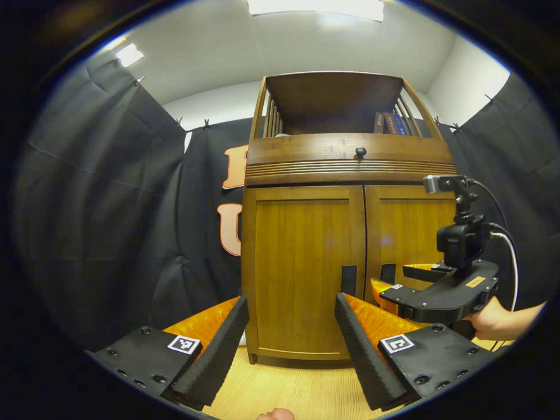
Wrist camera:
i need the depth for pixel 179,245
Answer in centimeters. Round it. 99 cm
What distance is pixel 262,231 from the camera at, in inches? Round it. 17 in
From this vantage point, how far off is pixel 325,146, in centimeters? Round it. 43 cm
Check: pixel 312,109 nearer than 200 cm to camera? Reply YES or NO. YES
